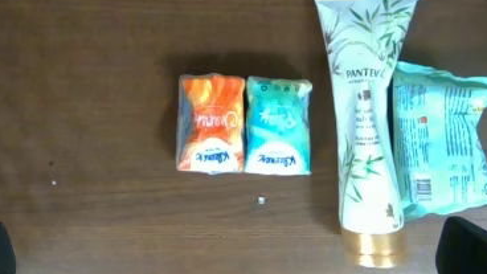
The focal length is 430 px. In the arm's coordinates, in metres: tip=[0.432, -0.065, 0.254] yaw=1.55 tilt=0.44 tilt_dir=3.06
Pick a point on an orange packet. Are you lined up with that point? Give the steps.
Orange packet: at (211, 117)
Going straight down, the gripper lands at: (219, 131)
Gap right in the picture ≈ -0.007 m
Gap up in the picture ≈ 0.011 m
Picture right, in the arm's axes = (cos(yaw), sin(yaw)) = (cos(1.55), sin(1.55)) = (0.021, 1.000)
Picture up, in the arm's axes = (-sin(yaw), cos(yaw)) = (-1.000, 0.021)
Move = gap right × picture right + gap up × picture up = -0.007 × (0.021, 1.000) + 0.011 × (-1.000, 0.021) = (-0.011, -0.007) m
Target = tip + move = (0.432, -0.065) + (-0.011, -0.007) = (0.421, -0.072) m
Distance to move = √((-0.011)² + (-0.007)²) = 0.013 m
Lined up (within 0.02 m)? 0.013 < 0.02, so yes
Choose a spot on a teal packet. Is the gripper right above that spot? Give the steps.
Teal packet: at (278, 97)
Going straight down, the gripper lands at: (219, 131)
Gap right in the picture ≈ 0.043 m
Gap up in the picture ≈ 0.027 m
Picture right, in the arm's axes = (cos(yaw), sin(yaw)) = (cos(1.55), sin(1.55)) = (0.021, 1.000)
Picture up, in the arm's axes = (-sin(yaw), cos(yaw)) = (-1.000, 0.021)
Move = gap right × picture right + gap up × picture up = 0.043 × (0.021, 1.000) + 0.027 × (-1.000, 0.021) = (-0.026, 0.044) m
Target = tip + move = (0.432, -0.065) + (-0.026, 0.044) = (0.406, -0.021) m
Distance to move = √((-0.026)² + 0.044²) = 0.051 m
Lined up (within 0.02 m)? 0.051 ≥ 0.02, so no
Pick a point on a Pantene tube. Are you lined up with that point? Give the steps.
Pantene tube: at (364, 16)
Going straight down, the gripper lands at: (219, 131)
Gap right in the picture ≈ 0.107 m
Gap up in the picture ≈ 0.088 m
Picture right, in the arm's axes = (cos(yaw), sin(yaw)) = (cos(1.55), sin(1.55)) = (0.021, 1.000)
Picture up, in the arm's axes = (-sin(yaw), cos(yaw)) = (-1.000, 0.021)
Move = gap right × picture right + gap up × picture up = 0.107 × (0.021, 1.000) + 0.088 × (-1.000, 0.021) = (-0.086, 0.109) m
Target = tip + move = (0.432, -0.065) + (-0.086, 0.109) = (0.346, 0.044) m
Distance to move = √((-0.086)² + 0.109²) = 0.139 m
Lined up (within 0.02 m)? 0.139 ≥ 0.02, so no
